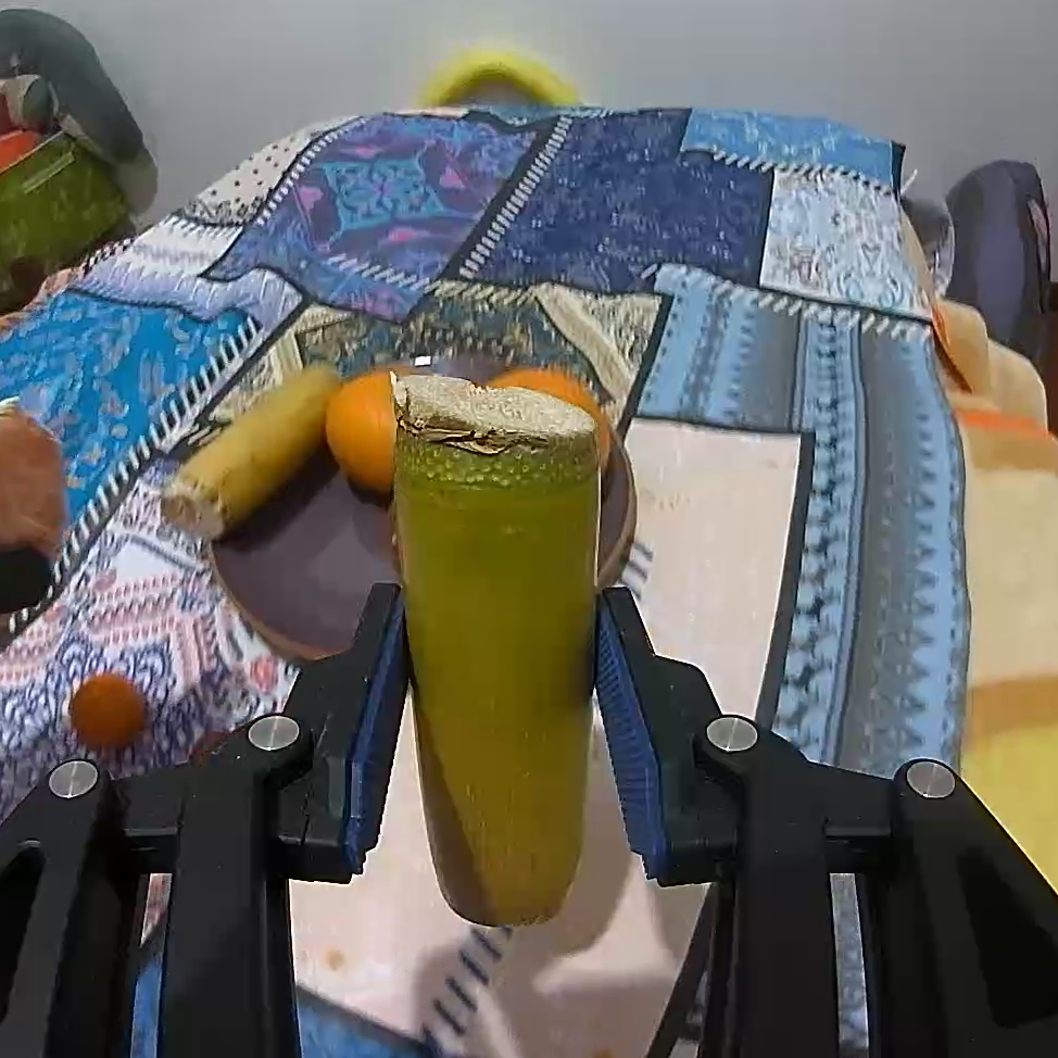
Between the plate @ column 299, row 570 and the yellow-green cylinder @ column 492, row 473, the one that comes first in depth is the yellow-green cylinder.
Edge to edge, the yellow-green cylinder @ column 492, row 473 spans three centimetres.
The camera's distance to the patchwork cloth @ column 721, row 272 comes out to forty-two centimetres.
